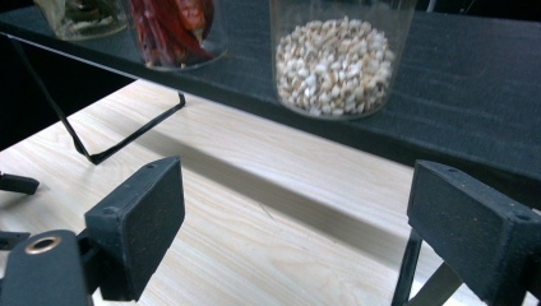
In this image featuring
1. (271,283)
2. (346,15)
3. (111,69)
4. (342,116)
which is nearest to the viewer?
(346,15)

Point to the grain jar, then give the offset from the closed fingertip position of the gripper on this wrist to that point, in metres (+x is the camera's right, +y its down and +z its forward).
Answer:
(334, 64), offset (0.019, -0.045, 0.009)

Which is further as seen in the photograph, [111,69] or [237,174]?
[237,174]

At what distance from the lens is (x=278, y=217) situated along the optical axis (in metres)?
0.35

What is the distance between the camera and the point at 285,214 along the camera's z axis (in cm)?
35.3

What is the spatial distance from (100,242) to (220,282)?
261 millimetres

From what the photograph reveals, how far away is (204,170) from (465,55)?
0.34 metres

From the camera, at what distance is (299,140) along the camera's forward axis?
46.1 centimetres

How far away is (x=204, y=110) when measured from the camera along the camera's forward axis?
537 millimetres

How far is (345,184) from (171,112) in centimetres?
34.9

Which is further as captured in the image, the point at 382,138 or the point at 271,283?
the point at 271,283

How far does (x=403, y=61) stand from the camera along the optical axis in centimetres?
18.0

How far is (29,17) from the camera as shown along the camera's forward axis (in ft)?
0.95

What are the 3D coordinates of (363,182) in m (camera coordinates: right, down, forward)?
(0.130, 0.042, 0.388)

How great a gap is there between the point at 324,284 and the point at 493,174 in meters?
0.22

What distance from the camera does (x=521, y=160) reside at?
11.0cm

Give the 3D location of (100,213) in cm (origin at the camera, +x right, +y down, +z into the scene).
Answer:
(-3.7, 1.3, 6.1)

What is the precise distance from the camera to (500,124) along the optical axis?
0.418 ft
